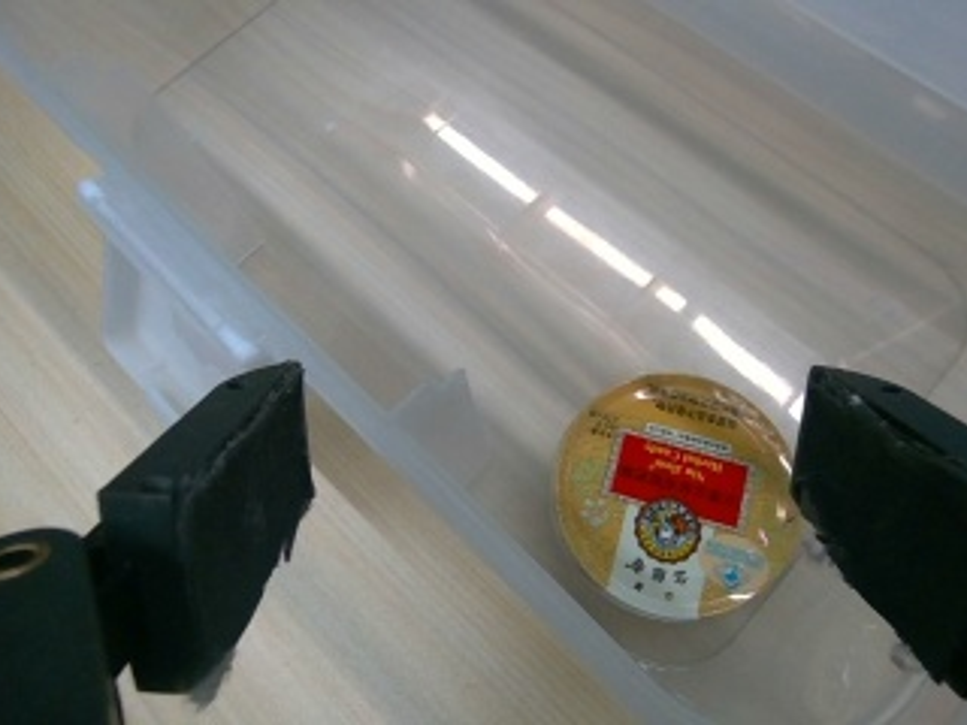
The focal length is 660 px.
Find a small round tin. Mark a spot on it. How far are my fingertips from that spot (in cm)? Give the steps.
Where the fingertips would meet: at (546, 400), depth ≈ 11.2 cm
Small round tin: at (678, 490), depth ≈ 18.3 cm
Forward = object depth - fingertip depth = 18.3 - 11.2 = 7.1 cm
Right of the fingertips ≈ 4.2 cm
Down from the fingertips ≈ 2.9 cm
Total distance = sqrt(forward^2 + right^2 + down^2) = sqrt(7.1^2 + 4.2^2 + 2.9^2) = 8.7 cm
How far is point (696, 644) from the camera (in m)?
0.197
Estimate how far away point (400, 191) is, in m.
0.254
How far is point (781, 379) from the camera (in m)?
0.222
